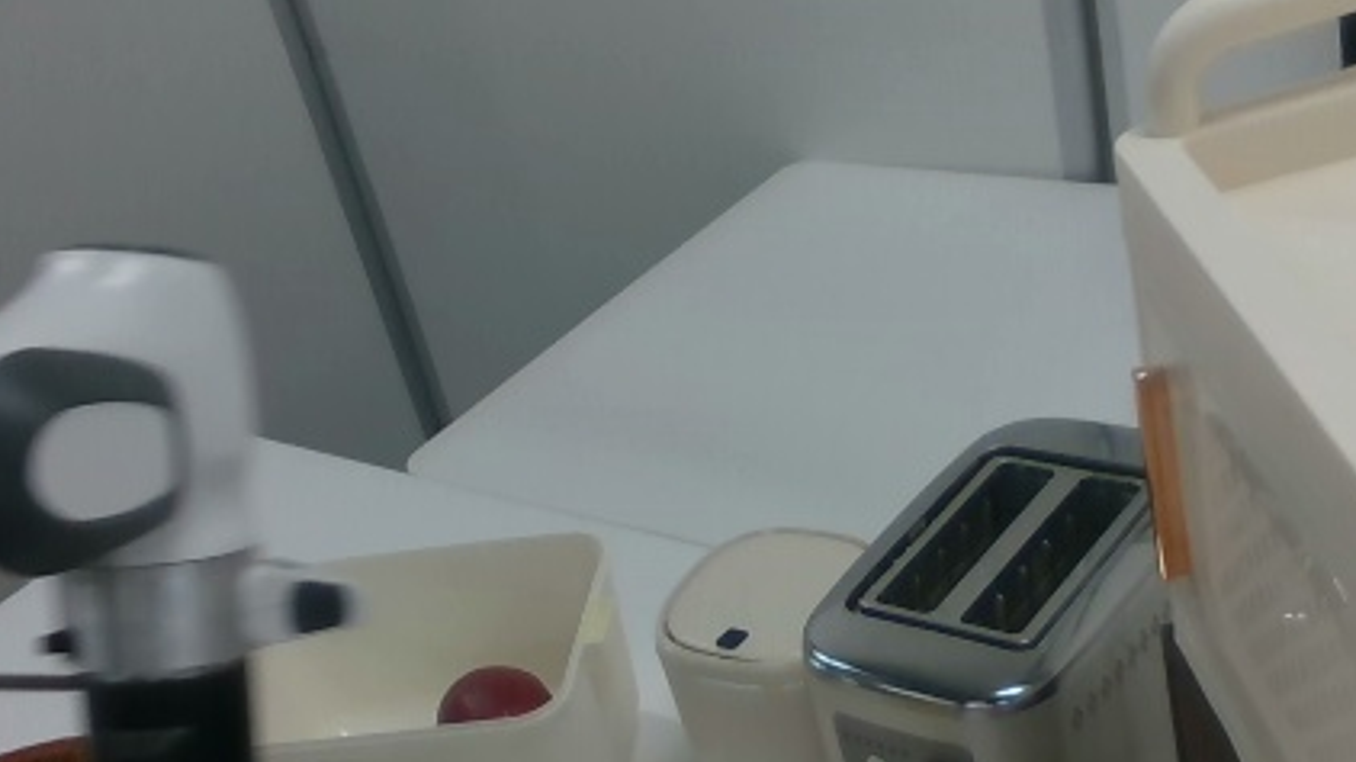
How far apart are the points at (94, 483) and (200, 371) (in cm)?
8.7
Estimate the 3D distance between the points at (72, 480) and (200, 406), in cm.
8.9
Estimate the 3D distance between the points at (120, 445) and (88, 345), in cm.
4.5
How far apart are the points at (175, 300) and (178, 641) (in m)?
0.14
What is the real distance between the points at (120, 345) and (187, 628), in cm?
12.5
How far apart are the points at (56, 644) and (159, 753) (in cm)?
6.4
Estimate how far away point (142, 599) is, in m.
0.83
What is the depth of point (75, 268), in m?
0.80
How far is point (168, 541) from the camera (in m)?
0.83
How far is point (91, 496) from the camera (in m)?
0.76
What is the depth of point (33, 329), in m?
0.77
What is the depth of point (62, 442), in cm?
74.8
